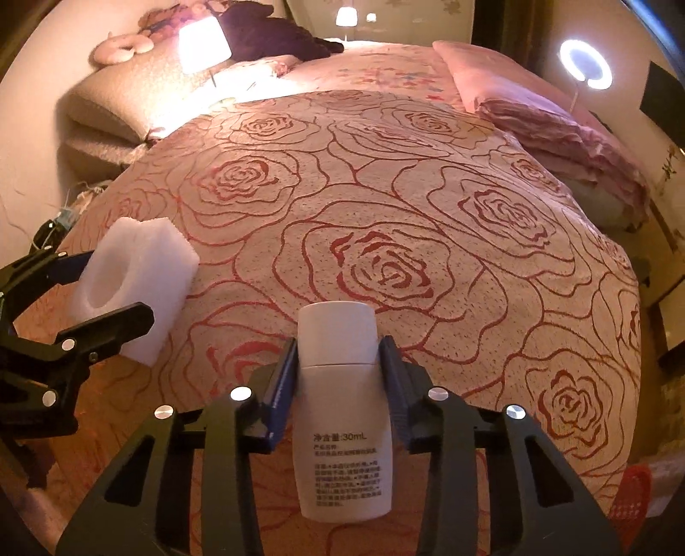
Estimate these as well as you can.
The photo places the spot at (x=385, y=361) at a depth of four inches.
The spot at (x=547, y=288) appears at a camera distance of six inches.
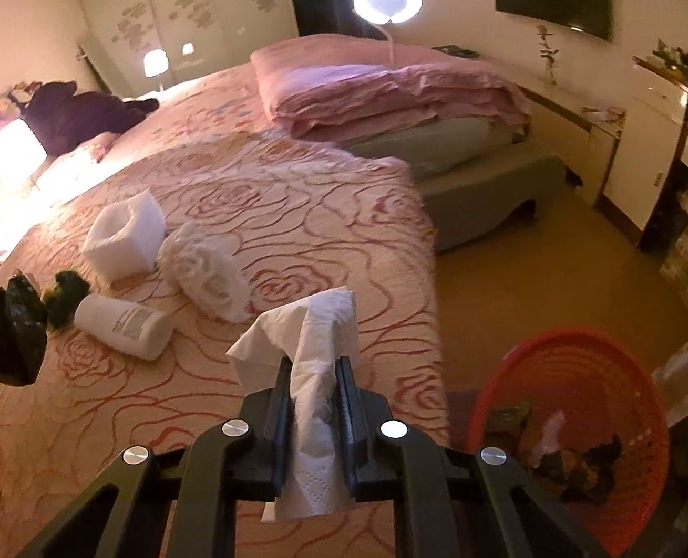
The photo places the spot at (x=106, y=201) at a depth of fourteen inches.
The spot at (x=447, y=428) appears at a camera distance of six inches.
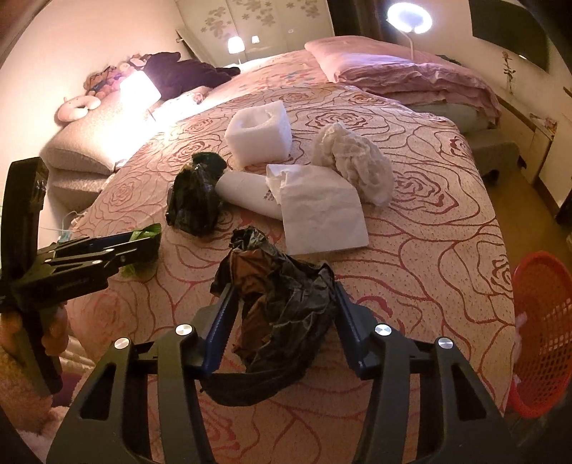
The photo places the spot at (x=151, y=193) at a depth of ten inches.
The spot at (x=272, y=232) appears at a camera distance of seven inches.
